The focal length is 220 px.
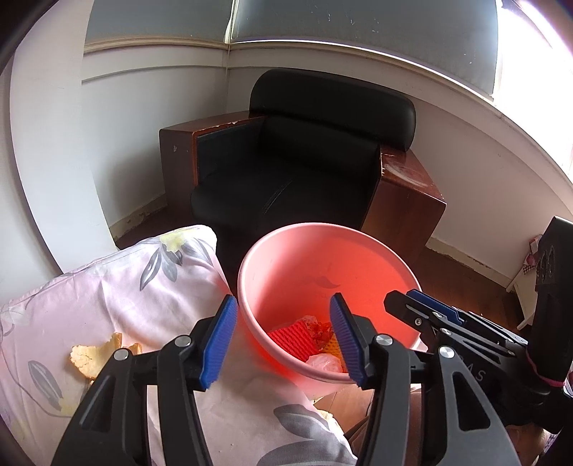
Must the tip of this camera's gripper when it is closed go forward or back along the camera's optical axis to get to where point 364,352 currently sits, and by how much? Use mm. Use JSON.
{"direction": "back", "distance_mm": 59}

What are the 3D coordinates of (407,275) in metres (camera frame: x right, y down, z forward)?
(0.165, 0.043, 0.264)

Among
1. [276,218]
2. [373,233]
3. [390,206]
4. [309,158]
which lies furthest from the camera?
[309,158]

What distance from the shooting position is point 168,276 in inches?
9.88

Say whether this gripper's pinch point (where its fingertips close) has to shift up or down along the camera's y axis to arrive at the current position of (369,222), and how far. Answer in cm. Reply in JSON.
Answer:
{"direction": "up", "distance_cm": 8.7}

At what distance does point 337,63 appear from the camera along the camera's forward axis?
0.818 metres

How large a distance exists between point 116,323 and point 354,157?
0.935 m

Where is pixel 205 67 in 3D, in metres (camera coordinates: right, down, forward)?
(-0.467, -1.030, 0.930)

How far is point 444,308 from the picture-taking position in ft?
0.467

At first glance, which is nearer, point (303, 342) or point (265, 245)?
point (265, 245)

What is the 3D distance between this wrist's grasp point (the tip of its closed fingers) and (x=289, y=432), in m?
0.127

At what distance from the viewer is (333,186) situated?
2.650 feet

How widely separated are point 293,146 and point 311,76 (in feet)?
1.269

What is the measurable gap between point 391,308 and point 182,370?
14.7cm

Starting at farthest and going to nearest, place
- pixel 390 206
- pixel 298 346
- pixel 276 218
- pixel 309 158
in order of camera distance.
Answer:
pixel 309 158 → pixel 276 218 → pixel 390 206 → pixel 298 346

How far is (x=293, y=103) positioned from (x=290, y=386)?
1.064m

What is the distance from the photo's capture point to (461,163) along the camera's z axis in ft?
2.753

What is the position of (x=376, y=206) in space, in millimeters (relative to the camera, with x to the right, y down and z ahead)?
(216, -88, 487)

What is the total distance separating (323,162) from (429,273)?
84.3 centimetres

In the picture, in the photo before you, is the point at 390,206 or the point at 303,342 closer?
the point at 303,342

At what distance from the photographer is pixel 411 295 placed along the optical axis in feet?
0.552

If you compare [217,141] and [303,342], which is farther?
[217,141]

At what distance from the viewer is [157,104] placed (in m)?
0.822

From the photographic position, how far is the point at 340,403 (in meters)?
0.543

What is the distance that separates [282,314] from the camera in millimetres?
402

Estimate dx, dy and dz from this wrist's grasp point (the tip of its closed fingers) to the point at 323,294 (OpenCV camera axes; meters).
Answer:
(0.071, 0.058, 0.259)

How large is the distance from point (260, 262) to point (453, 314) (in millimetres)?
225
